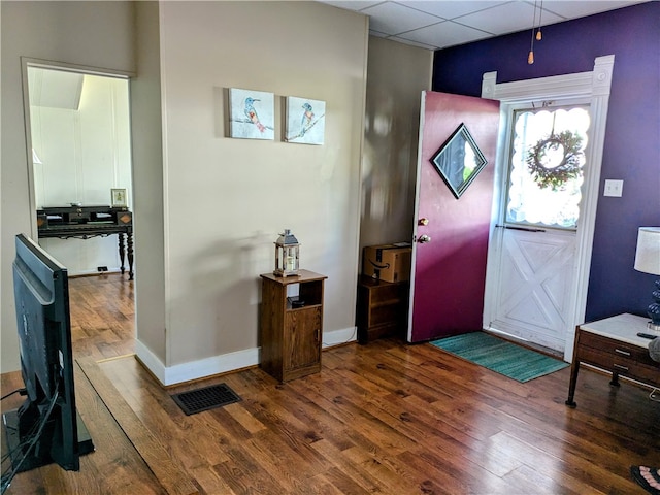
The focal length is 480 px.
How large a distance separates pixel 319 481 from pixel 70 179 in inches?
200

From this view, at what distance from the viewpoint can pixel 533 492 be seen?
7.02 feet

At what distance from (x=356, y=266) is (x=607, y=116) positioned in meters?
2.13

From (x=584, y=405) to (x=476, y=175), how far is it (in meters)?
1.96

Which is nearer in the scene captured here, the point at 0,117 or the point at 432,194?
the point at 0,117

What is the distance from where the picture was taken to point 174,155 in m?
2.91

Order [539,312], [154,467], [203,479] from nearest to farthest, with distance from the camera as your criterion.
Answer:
[154,467] < [203,479] < [539,312]

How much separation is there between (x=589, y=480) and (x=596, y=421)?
66cm

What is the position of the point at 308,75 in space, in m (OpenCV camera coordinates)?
(-0.15, -1.24, 3.42)

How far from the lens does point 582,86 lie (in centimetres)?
349

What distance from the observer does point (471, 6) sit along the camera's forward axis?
327 cm

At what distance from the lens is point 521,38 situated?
385 cm

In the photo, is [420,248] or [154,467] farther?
[420,248]

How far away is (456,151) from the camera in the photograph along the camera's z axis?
3.93 meters

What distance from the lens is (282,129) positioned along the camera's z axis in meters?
3.34

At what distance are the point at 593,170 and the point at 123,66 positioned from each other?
3329mm

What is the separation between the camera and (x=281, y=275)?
3248mm

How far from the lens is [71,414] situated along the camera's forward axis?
100 cm

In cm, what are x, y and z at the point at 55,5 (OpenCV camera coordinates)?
(-161, -142, 279)

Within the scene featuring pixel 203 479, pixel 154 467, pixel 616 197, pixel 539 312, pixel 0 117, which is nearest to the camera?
pixel 154 467

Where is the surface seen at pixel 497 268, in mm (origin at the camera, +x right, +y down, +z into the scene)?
(1529, 193, 4336)

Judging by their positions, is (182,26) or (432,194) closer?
(182,26)

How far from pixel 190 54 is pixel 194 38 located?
97 mm
